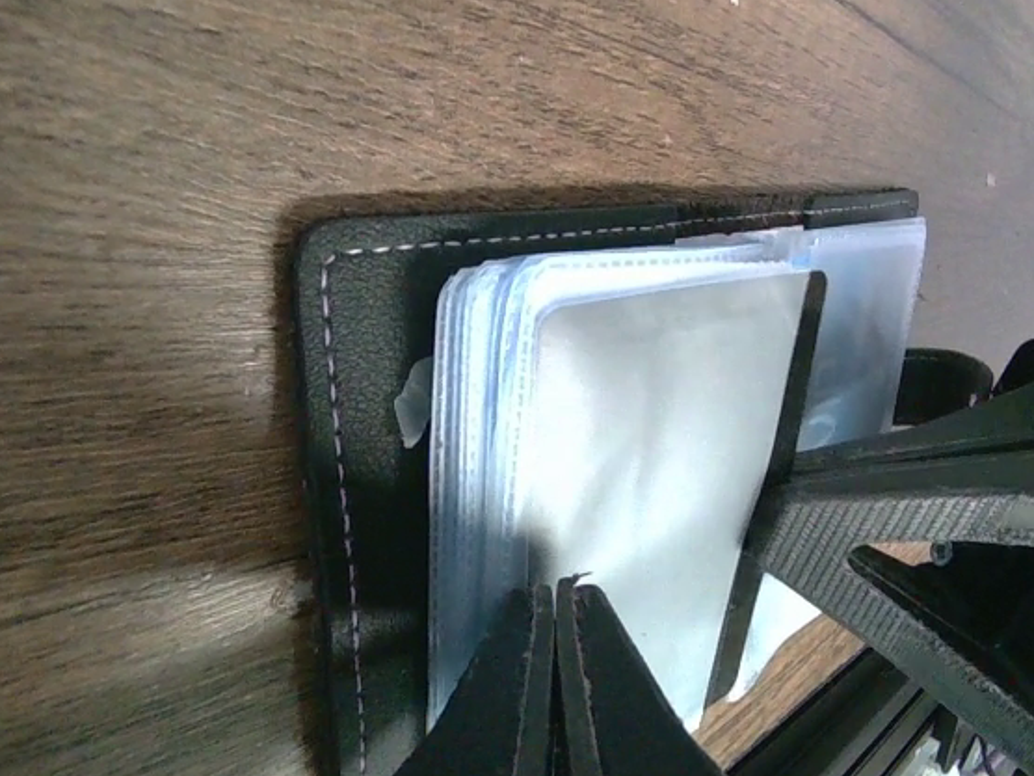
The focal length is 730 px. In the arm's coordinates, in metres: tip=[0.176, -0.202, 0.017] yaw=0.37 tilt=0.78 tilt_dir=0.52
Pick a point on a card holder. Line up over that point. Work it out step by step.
Card holder: pixel (371, 274)
Going straight down, the gripper lands at: (491, 586)
Error right in the image: about -0.016 m
Error up in the image: about 0.048 m
Image right, in the arm's axes = (cos(yaw), sin(yaw)) = (cos(0.37), sin(0.37)) = (0.932, 0.362)
Image up, in the arm's axes = (-sin(yaw), cos(yaw)) = (-0.362, 0.932)
Move = error right * image right + error up * image up = -0.016 * (0.932, 0.362) + 0.048 * (-0.362, 0.932) = (-0.032, 0.039) m
Goal = tip + move = (0.176, -0.202) + (-0.032, 0.039) = (0.144, -0.163) m
Length of the move = sqrt((-0.032)^2 + 0.039^2) = 0.050 m
Already lined up (within 0.02 m)? 0.050 >= 0.02, so no
